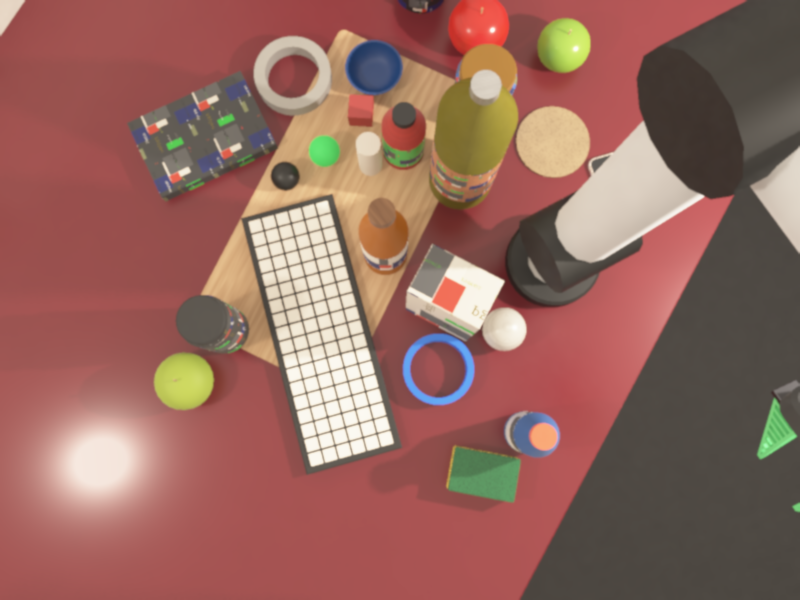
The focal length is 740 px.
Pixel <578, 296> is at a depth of 97.5 cm.
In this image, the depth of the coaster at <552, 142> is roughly 103.5 cm.
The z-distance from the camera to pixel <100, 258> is 101.6 cm.
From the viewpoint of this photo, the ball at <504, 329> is 94.7 cm away.
